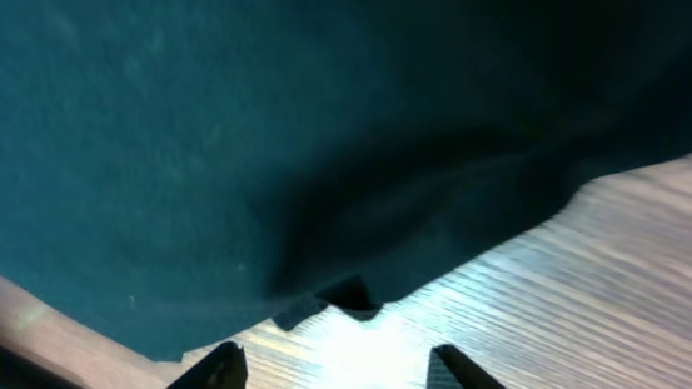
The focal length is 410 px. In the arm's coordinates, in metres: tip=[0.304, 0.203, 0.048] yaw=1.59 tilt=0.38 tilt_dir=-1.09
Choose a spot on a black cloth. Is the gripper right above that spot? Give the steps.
Black cloth: at (220, 150)
Going straight down, the gripper lands at: (390, 234)
Offset right in the image ~ -0.065 m
Offset up in the image ~ 0.019 m
Image right, in the arm's axes = (cos(yaw), sin(yaw)) = (cos(1.59), sin(1.59)) = (-0.019, 1.000)
Image up, in the arm's axes = (-sin(yaw), cos(yaw)) = (-1.000, -0.019)
Move = offset right * image right + offset up * image up = -0.065 * (-0.019, 1.000) + 0.019 * (-1.000, -0.019) = (-0.018, -0.065) m
New position = tip + move = (0.304, 0.203) + (-0.018, -0.065) = (0.286, 0.138) m
Length of the move = sqrt((-0.018)**2 + (-0.065)**2) = 0.067 m
Lined up (within 0.02 m)? 0.067 >= 0.02, so no
